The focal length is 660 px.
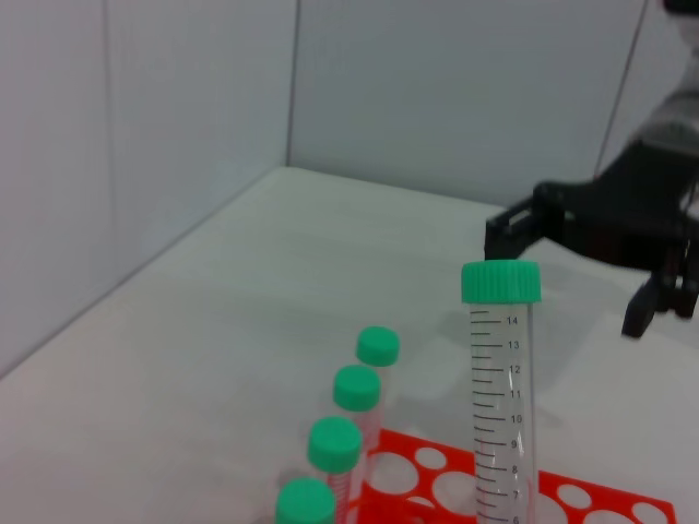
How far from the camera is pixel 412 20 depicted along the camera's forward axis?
2.446ft

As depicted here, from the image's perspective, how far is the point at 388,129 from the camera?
2.646 ft

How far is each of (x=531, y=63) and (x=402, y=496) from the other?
1.850 feet

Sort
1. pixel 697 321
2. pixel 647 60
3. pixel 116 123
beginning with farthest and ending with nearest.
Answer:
pixel 647 60, pixel 697 321, pixel 116 123

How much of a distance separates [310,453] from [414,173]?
608mm

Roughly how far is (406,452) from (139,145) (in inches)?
12.78

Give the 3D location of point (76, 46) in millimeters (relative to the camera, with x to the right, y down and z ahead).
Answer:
(-168, -139, 426)

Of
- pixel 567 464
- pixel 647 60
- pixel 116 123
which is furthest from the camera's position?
pixel 647 60

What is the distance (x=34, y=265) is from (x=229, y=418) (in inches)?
6.44

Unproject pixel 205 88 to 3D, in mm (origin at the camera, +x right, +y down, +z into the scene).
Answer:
(-123, -160, 605)

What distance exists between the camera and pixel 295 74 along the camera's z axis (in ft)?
2.641

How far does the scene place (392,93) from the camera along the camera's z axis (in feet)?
2.577

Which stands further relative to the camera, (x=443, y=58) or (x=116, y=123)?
(x=443, y=58)

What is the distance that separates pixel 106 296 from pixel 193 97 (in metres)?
0.190

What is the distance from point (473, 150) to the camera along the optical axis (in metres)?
0.792

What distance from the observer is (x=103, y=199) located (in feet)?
1.626

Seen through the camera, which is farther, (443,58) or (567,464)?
(443,58)

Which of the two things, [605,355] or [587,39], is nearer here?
[605,355]

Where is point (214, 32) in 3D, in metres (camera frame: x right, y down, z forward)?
(-0.113, -0.207, 0.595)

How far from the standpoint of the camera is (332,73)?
79.3cm

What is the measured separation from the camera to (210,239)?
0.638 m

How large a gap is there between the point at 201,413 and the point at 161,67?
0.275 m

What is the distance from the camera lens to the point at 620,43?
707 mm
